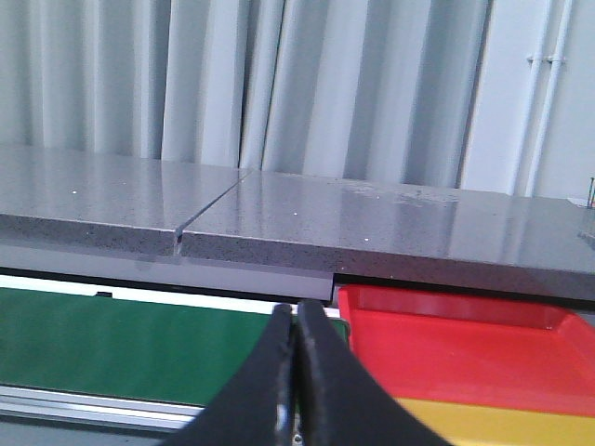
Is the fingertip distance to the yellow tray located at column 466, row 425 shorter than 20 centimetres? No.
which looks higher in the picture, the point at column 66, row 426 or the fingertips The fingertips.
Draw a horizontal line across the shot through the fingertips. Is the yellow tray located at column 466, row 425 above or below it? Below.
